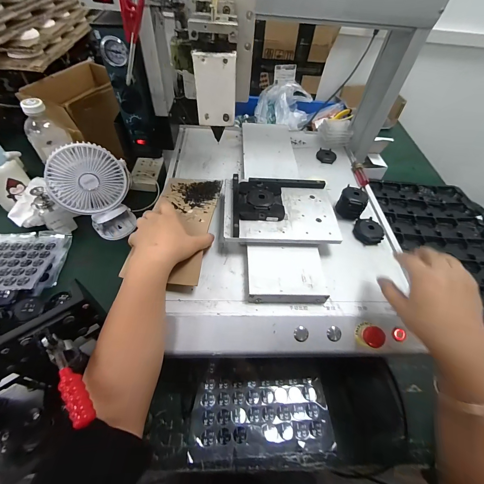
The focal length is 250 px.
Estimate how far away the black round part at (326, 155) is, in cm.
62.9
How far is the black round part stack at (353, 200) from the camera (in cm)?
49.8
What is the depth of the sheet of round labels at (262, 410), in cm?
42.4
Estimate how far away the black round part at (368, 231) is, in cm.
47.4
